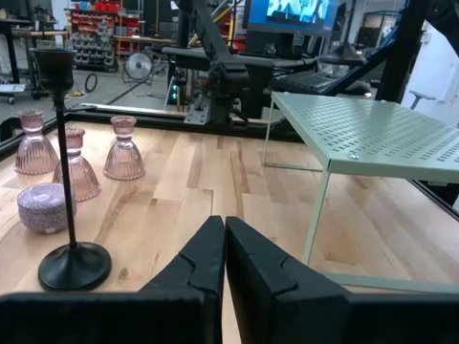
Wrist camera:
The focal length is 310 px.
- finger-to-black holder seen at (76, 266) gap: 22.6 cm
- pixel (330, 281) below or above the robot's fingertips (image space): below
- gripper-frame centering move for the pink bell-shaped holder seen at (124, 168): left 12.3 cm, down 9.9 cm
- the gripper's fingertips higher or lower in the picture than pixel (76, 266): higher
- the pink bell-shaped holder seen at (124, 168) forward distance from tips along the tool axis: 35.7 cm
